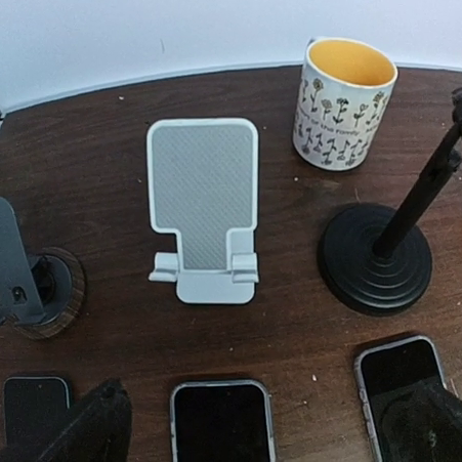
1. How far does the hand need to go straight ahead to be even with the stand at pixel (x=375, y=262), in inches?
About 7.7 in
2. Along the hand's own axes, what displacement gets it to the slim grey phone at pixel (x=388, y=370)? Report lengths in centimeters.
9.7 cm to the right; 12.5 cm down; 12.2 cm forward
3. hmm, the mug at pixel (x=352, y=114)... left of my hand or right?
Right
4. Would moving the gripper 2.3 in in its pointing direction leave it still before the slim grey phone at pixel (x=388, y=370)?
Yes
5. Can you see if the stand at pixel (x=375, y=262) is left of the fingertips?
No
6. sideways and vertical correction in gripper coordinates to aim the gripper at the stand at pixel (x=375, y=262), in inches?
3.7 in to the right; 2.5 in down
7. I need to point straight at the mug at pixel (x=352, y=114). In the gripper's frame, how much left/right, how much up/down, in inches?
2.9 in to the right; 2.3 in up
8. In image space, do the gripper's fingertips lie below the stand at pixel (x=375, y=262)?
Yes
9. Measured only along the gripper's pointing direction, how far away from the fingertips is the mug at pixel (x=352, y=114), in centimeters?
About 24.7 cm
